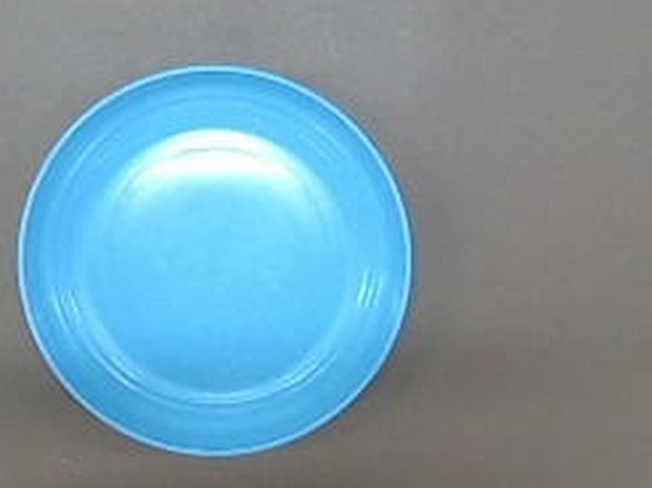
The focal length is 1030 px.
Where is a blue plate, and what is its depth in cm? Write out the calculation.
Location: (216, 258)
Opposite edges: (19, 261), (409, 261)
Size in pixels = 409 - 19 = 390 px
Actual size ≈ 19.7 cm
Distance = focal length × actual size / size in pixels = 1030 × 19.7 / 390 = 52.0 cm
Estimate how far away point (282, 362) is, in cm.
54.3
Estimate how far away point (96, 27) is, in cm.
52.6
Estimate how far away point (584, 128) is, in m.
0.543
